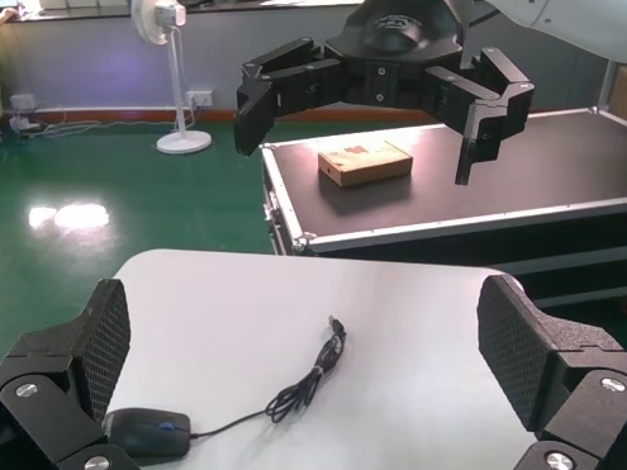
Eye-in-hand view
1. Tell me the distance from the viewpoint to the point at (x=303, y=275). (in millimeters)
812 millimeters
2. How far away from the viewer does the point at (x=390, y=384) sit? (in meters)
0.630 meters
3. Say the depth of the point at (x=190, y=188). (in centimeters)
310.4 centimeters
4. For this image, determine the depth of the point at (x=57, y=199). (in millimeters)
2867 millimeters
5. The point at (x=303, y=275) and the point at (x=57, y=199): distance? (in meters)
2.478 meters
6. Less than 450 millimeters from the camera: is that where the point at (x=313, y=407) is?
No
